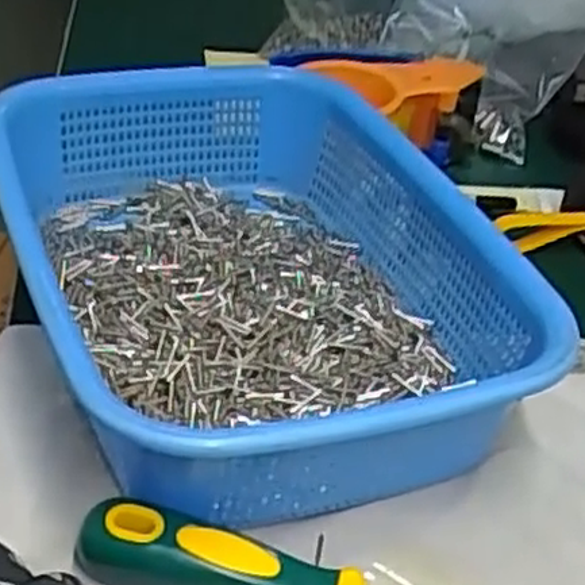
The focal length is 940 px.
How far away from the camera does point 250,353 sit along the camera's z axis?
42.7cm

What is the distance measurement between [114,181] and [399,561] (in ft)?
0.951

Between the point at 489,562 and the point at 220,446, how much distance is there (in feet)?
0.430

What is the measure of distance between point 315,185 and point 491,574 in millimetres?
271

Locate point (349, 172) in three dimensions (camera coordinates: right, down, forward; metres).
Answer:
(0.031, -0.066, 0.535)

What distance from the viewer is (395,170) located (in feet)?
1.672

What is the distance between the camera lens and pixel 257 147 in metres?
0.574

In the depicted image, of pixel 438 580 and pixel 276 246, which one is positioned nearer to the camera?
pixel 438 580

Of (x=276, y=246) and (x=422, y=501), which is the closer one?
(x=422, y=501)

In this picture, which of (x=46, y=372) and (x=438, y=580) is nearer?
(x=438, y=580)

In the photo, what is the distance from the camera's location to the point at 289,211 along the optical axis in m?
0.556

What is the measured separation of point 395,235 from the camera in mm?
509

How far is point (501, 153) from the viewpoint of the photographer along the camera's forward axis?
2.194 ft

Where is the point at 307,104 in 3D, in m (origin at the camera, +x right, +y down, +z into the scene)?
(0.008, -0.104, 0.542)

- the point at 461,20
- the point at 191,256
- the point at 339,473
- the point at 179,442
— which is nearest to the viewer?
the point at 179,442

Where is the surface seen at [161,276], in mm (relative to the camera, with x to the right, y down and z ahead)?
(-65, -8, 469)

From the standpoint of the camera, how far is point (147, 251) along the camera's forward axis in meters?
0.485

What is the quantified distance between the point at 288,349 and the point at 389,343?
50 mm

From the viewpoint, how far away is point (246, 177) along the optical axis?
590 mm

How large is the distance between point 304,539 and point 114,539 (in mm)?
84

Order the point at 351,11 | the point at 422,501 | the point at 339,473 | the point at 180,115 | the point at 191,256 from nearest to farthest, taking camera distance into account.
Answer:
1. the point at 339,473
2. the point at 422,501
3. the point at 191,256
4. the point at 180,115
5. the point at 351,11

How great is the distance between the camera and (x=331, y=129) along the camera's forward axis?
1.759 feet

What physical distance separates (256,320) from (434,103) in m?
0.241
